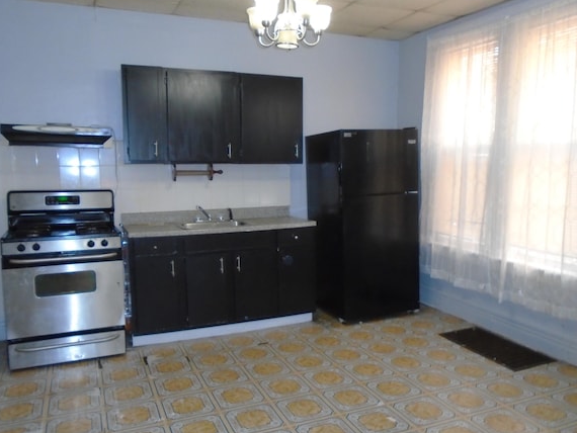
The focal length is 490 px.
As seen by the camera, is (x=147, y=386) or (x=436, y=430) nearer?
(x=436, y=430)

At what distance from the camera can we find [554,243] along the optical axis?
126 inches

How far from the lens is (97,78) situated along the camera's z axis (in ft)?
12.9

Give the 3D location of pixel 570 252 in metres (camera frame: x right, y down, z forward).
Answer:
(1.81, 0.23, 3.10)

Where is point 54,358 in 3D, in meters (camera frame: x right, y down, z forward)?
(-1.57, 0.96, 3.32)

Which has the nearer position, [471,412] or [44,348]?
[471,412]

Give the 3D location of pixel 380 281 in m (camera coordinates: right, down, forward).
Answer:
(0.79, 0.56, 4.19)

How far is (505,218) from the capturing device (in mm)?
3556

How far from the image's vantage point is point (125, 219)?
13.3ft

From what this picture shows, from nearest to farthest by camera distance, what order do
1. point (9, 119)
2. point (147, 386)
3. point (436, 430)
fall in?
point (436, 430) → point (147, 386) → point (9, 119)

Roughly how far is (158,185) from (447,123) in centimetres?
248

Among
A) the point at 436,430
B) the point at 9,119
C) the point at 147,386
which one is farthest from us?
the point at 9,119

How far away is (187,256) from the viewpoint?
12.2ft

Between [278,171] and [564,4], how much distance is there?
8.24ft

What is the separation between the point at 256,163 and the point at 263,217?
0.58 m

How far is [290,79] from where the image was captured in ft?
13.7

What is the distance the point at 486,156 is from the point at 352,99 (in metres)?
1.54

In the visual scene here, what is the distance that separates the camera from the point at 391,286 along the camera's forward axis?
4.24 metres

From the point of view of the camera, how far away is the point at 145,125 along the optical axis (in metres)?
3.76

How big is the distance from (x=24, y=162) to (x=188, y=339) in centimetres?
183

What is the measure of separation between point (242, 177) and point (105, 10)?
1690mm

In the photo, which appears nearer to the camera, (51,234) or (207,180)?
(51,234)

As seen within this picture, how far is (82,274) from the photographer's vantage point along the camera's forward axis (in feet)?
11.1
